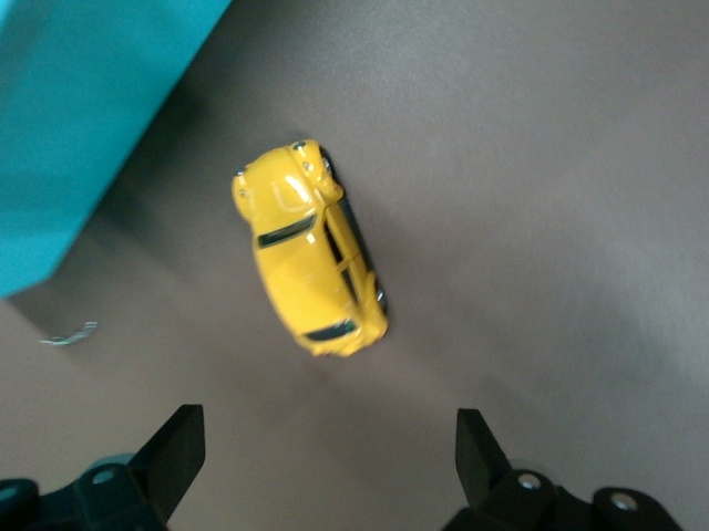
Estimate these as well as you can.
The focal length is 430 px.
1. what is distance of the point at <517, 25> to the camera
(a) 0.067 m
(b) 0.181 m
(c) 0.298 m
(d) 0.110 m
(b)
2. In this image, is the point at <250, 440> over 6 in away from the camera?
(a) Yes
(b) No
(a)
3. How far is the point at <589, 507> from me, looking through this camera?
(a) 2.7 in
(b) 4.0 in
(b)
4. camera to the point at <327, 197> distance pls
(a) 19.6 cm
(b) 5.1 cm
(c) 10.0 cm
(a)
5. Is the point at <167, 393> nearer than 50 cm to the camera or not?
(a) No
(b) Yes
(b)
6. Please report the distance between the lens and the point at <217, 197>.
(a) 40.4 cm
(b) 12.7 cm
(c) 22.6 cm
(c)
